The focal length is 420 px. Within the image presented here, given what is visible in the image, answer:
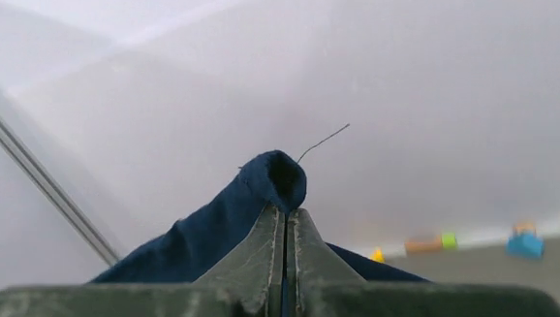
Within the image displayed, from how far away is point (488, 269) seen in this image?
746 millimetres

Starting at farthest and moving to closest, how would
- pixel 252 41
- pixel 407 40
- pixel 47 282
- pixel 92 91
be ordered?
pixel 47 282
pixel 92 91
pixel 252 41
pixel 407 40

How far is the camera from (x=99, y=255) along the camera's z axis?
3.687ft

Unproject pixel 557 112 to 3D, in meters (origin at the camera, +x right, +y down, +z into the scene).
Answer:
(0.443, -0.073, 0.649)

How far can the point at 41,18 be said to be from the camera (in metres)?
0.783

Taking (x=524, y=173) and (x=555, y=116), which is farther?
(x=524, y=173)

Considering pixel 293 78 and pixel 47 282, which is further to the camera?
pixel 47 282

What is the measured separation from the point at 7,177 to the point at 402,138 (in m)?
0.862

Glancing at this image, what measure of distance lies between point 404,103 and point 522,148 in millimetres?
218

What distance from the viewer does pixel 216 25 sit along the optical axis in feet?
2.327

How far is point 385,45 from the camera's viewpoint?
25.93 inches

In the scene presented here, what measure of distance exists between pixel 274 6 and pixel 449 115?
1.117ft

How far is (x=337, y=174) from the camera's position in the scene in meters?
0.822

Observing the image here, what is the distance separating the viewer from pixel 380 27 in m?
0.645

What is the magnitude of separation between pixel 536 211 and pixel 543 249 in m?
0.070

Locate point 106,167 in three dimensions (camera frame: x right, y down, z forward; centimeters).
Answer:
(-39.5, 2.0, 96.7)

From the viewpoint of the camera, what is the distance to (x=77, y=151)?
96.1 centimetres

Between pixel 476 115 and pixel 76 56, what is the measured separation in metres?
0.737

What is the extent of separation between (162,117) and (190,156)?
9.9 cm

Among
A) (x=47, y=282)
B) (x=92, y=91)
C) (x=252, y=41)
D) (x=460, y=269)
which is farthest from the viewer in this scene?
(x=47, y=282)

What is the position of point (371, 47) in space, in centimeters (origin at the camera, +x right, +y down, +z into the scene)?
(14.7, -17.6, 66.7)

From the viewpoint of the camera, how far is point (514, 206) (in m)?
0.763
